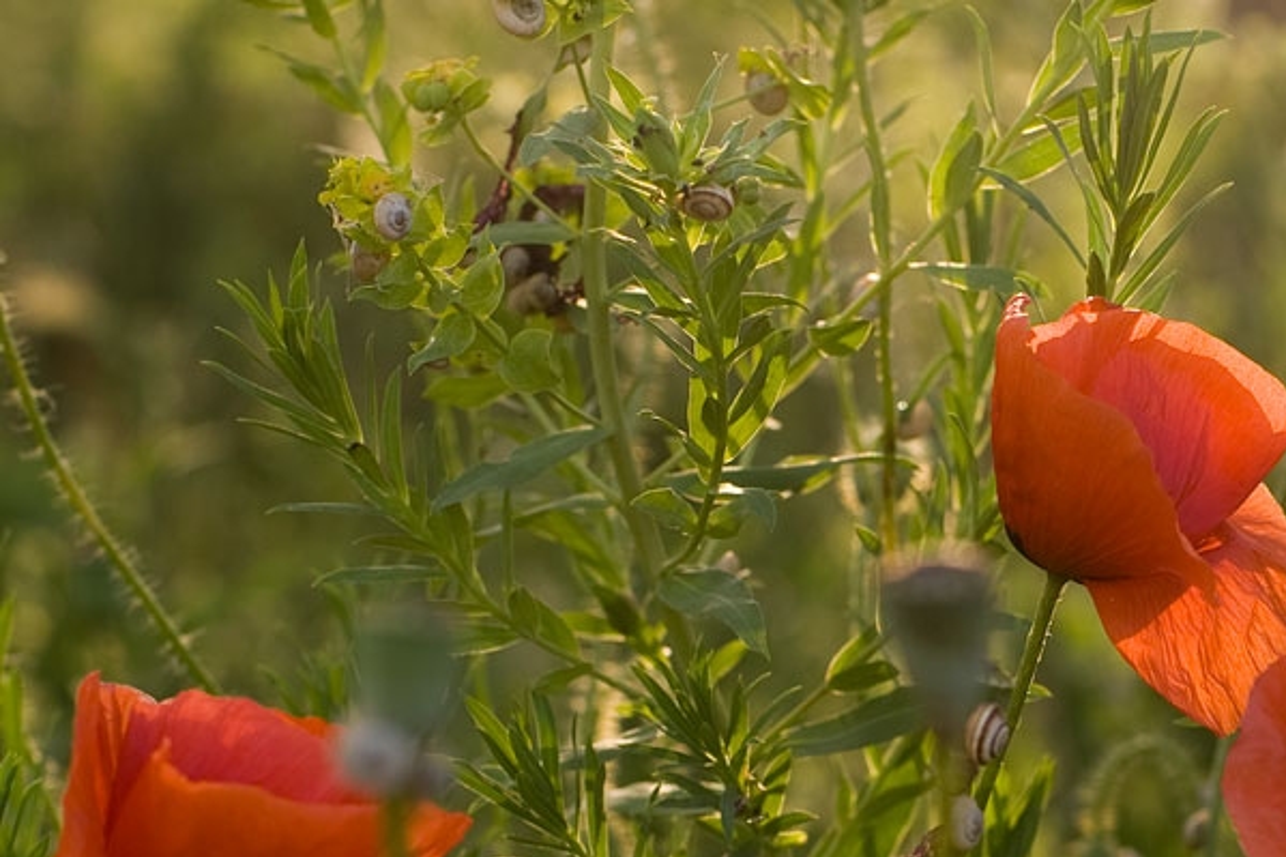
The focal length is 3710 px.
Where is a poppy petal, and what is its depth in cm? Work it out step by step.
Location: (1076, 473)
Edges: (997, 340), (1141, 574)
Span in the image = √((1141 − 997)² + (574 − 340)²) = 275 px
Physical span ≈ 3.7 cm
Depth = focal length × physical span / span in the image = 3710 × 3.7 / 275 = 49.9 cm
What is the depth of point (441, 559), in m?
0.538
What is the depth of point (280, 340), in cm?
53.8
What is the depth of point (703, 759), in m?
0.543
